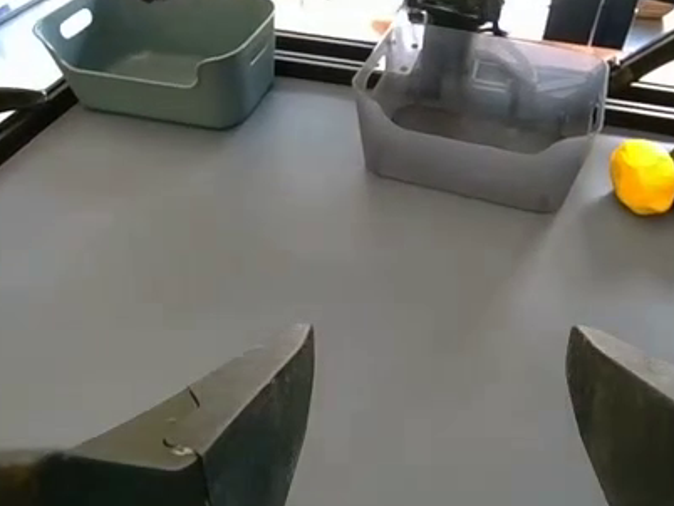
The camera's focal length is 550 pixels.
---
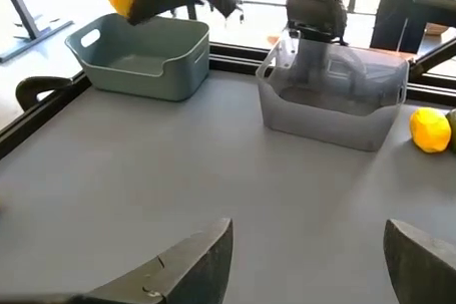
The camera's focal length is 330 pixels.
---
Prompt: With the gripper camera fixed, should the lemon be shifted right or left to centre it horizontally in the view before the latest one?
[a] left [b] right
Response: a

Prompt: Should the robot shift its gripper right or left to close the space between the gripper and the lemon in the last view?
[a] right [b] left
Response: a

